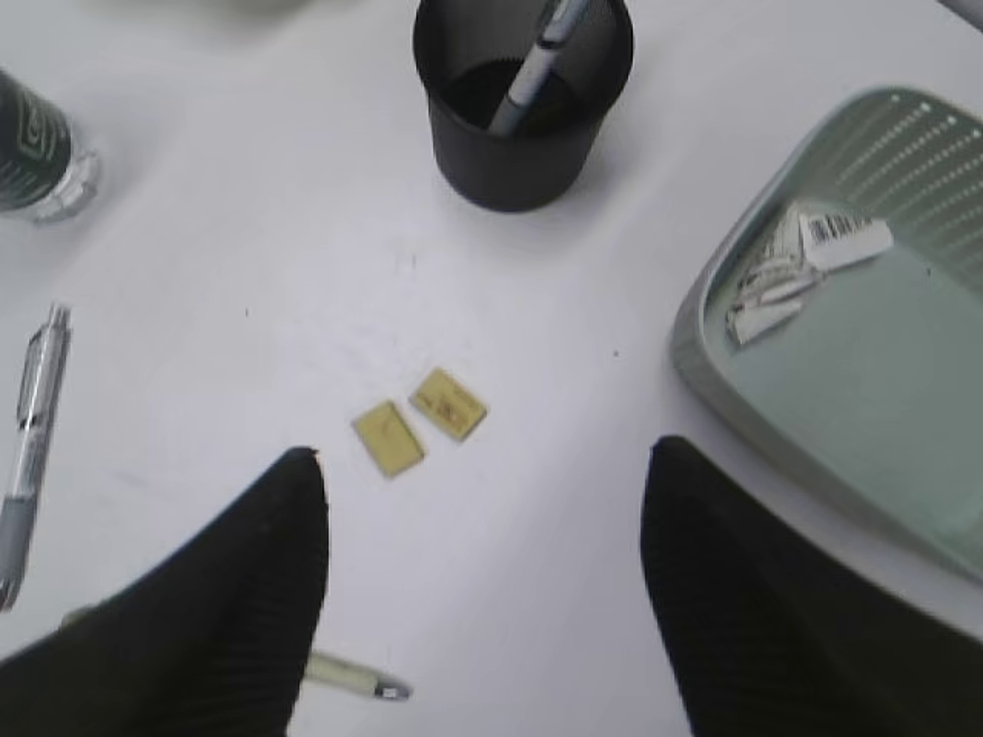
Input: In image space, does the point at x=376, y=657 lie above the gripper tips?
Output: No.
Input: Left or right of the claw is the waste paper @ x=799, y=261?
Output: My answer: right.
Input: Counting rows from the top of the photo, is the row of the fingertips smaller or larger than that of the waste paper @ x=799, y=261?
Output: The row number is larger for the fingertips.
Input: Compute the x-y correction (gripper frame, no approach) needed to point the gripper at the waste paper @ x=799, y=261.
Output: It's 15.1cm to the right and 4.1cm down in the gripper's frame.
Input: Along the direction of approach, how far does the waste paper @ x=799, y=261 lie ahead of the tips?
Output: It's 23.6cm.
